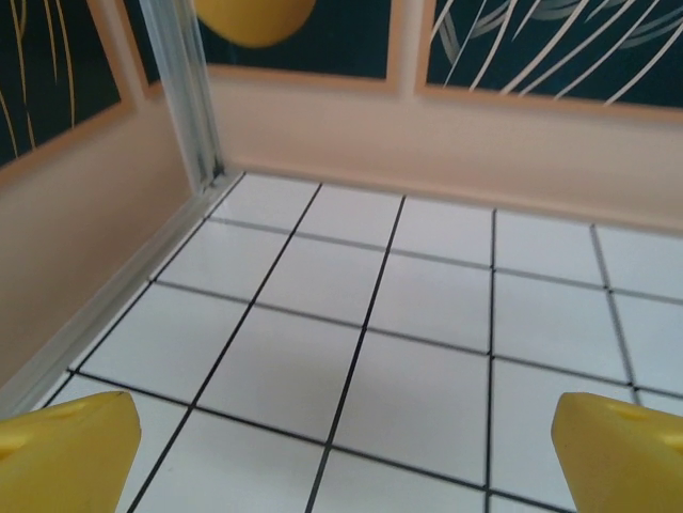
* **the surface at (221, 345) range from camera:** 33 centimeters
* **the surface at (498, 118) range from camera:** 44 centimeters
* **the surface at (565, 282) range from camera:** 38 centimeters
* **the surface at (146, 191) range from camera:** 47 centimeters
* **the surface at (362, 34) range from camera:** 42 centimeters
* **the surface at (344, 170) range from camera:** 53 centimeters
